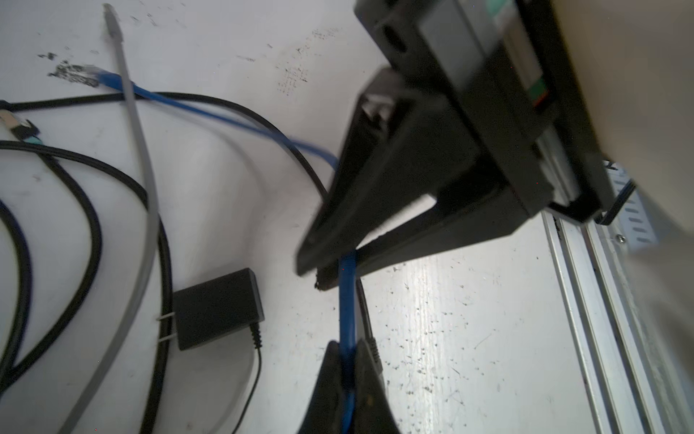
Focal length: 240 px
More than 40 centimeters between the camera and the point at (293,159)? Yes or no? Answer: No.
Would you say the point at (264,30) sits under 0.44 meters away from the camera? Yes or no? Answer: Yes.
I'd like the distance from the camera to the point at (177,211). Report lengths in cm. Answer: Roughly 20.3 centimeters.
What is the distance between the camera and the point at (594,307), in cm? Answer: 22.6 centimeters.
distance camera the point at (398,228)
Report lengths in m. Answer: I'd say 0.090 meters.
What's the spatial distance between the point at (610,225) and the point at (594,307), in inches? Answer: About 3.7 inches apart.
